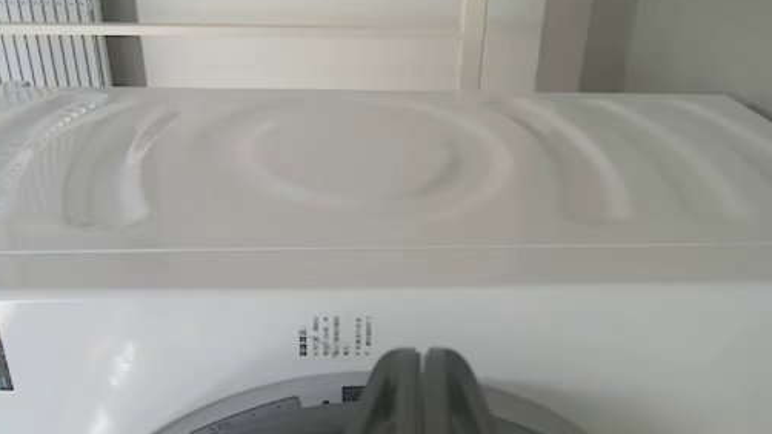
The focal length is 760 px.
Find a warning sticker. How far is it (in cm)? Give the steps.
Pixel: (337, 336)
Edge pixels: (296, 337), (374, 337)
Size in pixels = 374 - 296 = 78 px
Real size ≈ 4.5 cm
Distance from the camera = focal length * real size / size in pixels = 760 * 4.5 / 78 = 43.8 cm
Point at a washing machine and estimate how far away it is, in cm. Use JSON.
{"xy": [85, 320], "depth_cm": 42.6}
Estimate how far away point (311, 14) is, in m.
1.134
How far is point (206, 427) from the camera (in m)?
0.448
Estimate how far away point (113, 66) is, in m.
1.155
